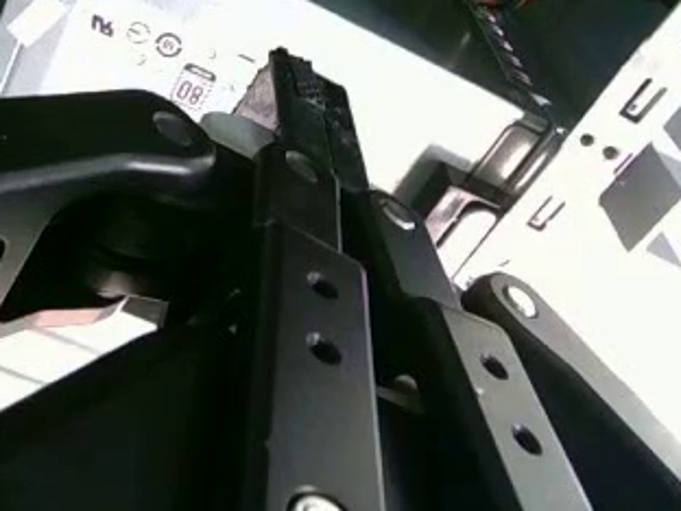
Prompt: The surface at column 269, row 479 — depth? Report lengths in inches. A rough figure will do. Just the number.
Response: 3

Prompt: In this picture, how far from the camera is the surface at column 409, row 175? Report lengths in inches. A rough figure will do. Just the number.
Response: 9

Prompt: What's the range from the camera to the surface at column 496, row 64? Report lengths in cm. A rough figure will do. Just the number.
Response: 25

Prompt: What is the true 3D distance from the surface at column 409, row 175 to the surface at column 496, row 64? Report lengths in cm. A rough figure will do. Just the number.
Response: 4

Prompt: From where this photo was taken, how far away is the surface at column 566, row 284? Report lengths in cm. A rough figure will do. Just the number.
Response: 47

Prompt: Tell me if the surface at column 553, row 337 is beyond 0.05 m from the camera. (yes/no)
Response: yes

